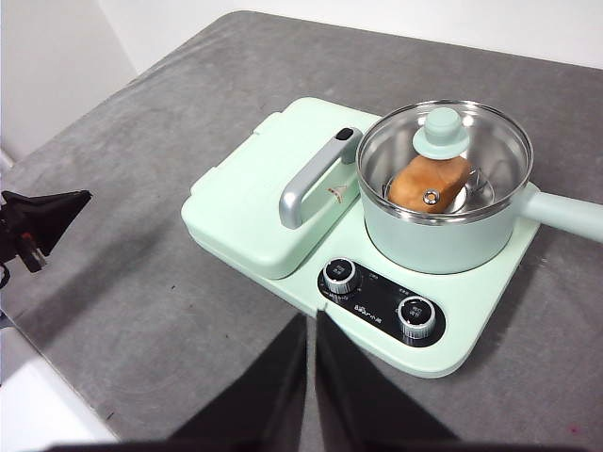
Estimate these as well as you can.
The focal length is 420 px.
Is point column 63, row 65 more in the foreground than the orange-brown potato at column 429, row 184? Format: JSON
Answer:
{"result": false}
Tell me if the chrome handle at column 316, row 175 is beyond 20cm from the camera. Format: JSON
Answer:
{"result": true}
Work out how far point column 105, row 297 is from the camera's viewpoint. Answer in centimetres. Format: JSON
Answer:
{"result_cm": 55.6}
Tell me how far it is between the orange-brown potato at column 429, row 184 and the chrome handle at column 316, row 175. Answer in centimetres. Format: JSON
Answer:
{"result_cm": 11.9}
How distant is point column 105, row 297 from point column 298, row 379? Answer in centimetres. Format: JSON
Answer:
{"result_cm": 53.1}
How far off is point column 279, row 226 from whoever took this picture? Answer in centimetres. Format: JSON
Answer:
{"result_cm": 45.8}
